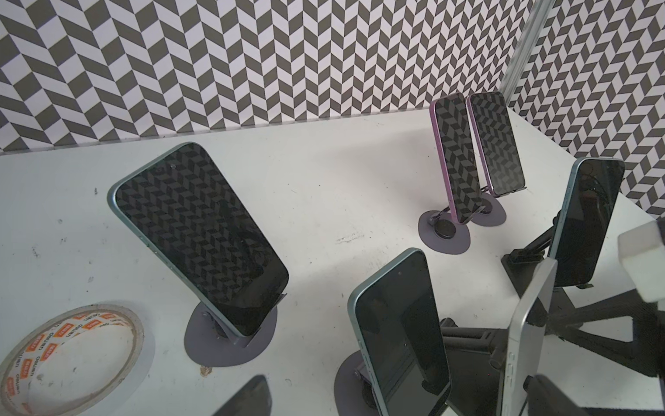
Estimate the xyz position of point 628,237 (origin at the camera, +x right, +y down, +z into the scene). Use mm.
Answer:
(174, 15, 141)

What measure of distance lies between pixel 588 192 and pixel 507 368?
21.2 cm

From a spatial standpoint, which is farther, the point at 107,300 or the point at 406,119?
the point at 406,119

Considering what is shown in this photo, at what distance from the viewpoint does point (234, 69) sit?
540 mm

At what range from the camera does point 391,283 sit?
193mm

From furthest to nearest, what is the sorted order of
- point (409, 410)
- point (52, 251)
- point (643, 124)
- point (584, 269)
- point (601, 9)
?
1. point (601, 9)
2. point (643, 124)
3. point (52, 251)
4. point (584, 269)
5. point (409, 410)

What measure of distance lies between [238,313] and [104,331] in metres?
0.150

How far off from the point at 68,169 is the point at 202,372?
0.343 m

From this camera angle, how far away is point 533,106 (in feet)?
2.391

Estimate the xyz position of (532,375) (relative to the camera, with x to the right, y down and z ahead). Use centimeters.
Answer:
(16.9, 13.4, 21.5)

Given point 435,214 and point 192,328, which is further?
point 435,214

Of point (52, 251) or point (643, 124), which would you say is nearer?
point (52, 251)

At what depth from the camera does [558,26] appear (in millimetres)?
635

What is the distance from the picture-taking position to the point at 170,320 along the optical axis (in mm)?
330

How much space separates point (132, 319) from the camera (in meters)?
0.307

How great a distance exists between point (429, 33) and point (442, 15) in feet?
0.130

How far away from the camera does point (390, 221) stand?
436mm

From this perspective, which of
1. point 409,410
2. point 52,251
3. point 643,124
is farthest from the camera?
point 643,124

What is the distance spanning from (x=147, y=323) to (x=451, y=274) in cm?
34.5

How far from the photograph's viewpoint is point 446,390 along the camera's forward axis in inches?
9.65

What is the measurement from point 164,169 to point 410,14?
1.807 ft

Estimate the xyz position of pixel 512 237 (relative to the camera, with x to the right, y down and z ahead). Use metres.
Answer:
(0.291, 0.045, 0.423)

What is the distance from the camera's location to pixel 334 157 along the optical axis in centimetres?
53.5
